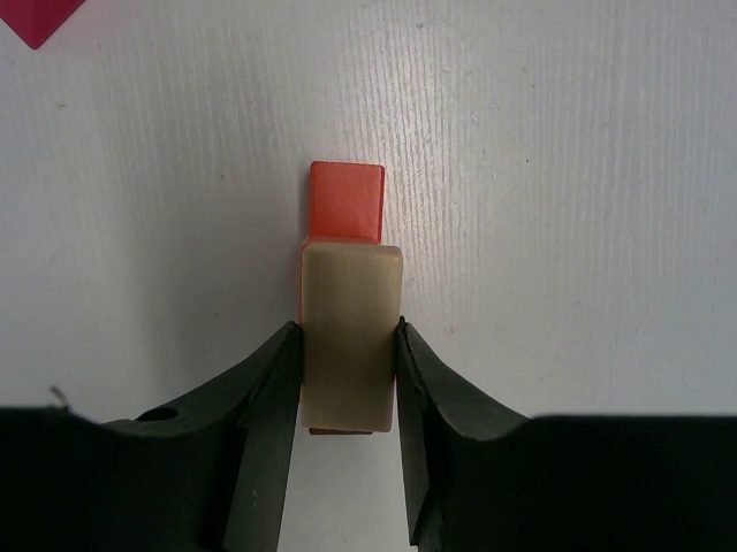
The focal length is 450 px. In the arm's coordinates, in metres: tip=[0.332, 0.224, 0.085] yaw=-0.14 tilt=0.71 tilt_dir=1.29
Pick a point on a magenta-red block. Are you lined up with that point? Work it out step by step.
Magenta-red block: pixel (35, 20)
Going straight down, the gripper lands at: (349, 333)
Error right in the picture ≈ -0.122 m
Error up in the picture ≈ 0.114 m
Picture right, in the arm's axes = (cos(yaw), sin(yaw)) = (cos(-0.14), sin(-0.14)) = (0.990, -0.140)
Picture up, in the arm's axes = (-sin(yaw), cos(yaw)) = (0.140, 0.990)
Move = error right × picture right + error up × picture up = -0.122 × (0.990, -0.140) + 0.114 × (0.140, 0.990) = (-0.105, 0.130) m
Target = tip + move = (0.332, 0.224) + (-0.105, 0.130) = (0.227, 0.354) m
Distance to move = √((-0.105)² + 0.130²) = 0.167 m
Lined up (within 0.02 m)? 0.167 ≥ 0.02, so no
